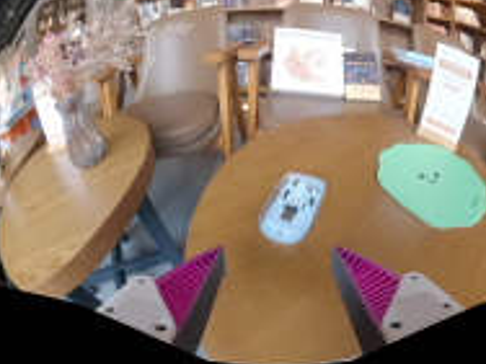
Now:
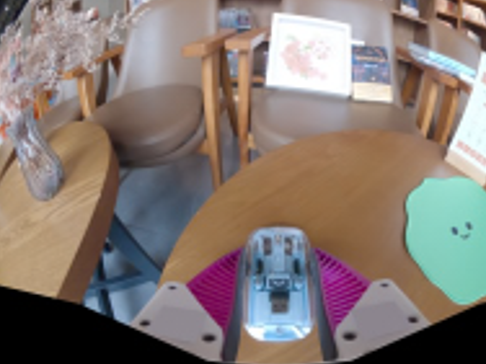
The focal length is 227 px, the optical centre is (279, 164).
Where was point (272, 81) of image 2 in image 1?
[276, 85]
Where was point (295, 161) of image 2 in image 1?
[295, 132]
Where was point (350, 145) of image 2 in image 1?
[336, 123]
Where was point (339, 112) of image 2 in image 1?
[335, 109]
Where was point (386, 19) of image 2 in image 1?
[374, 27]
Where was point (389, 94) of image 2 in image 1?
[377, 93]
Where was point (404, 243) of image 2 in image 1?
[376, 180]
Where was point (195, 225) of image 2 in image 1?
[224, 169]
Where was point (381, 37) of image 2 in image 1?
[369, 44]
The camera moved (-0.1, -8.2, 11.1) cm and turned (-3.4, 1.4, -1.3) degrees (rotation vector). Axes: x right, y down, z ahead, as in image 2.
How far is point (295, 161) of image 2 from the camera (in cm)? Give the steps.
In image 1: (295, 132)
Lens distortion: small
Without the rotation = (295, 132) rotated by (3.4, -1.4, 1.3) degrees = (290, 119)
Parallax in y = 119 - 161 = -42 px
Pixels from centre = 119 - 164 = -45 px
Depth = (focal length * move down - pixels from centre * move ahead) / parallax = (227 * (-8.2) - (-45) * 11.1) / (-42) = (-1861.4 - (-499.5)) / (-42) = -1361.9 / (-42) = 32.4 cm
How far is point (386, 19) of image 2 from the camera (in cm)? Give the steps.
In image 1: (374, 27)
Lens distortion: too large to triangulate
Depth: about 69.5 cm
